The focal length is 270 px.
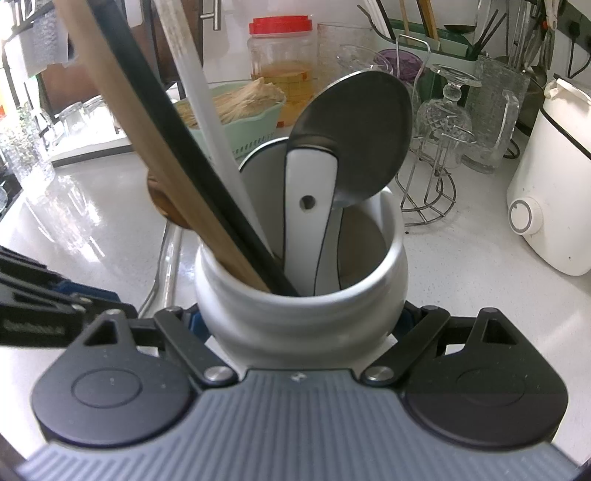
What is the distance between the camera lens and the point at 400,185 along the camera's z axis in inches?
11.47

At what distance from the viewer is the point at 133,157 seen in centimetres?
35.2

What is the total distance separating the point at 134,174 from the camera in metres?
0.319

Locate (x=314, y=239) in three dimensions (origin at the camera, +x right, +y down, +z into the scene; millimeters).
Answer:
(5, 4, 91)

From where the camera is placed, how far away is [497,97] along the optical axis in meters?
0.231

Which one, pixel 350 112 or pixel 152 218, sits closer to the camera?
pixel 350 112

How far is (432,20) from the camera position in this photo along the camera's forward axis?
0.880ft

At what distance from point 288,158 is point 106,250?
249mm

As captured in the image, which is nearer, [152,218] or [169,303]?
[169,303]

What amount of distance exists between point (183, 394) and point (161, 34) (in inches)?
18.38

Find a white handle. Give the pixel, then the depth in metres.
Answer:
[308, 207], 0.091 metres

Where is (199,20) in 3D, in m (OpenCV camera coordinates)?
(-0.153, -0.317, 0.307)

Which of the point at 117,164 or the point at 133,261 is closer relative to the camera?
the point at 133,261

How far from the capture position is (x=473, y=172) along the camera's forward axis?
0.326 metres

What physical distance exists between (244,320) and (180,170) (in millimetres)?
43

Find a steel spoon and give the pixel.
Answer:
(354, 140)

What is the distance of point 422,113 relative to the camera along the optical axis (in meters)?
0.270

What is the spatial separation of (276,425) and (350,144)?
79 millimetres

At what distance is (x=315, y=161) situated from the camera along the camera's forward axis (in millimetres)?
85
